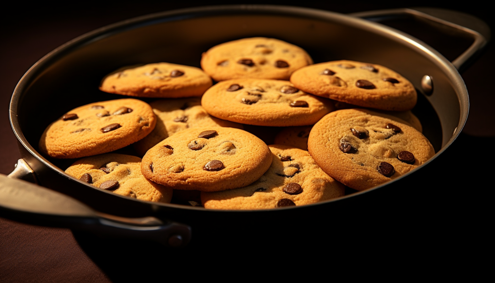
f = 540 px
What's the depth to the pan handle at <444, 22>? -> 351 millimeters
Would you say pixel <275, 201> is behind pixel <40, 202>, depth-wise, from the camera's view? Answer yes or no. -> Yes
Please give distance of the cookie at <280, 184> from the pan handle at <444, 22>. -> 167 millimeters
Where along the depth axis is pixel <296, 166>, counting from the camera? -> 287 millimeters
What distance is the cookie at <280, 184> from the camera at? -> 276 millimeters
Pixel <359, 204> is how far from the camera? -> 229 millimeters
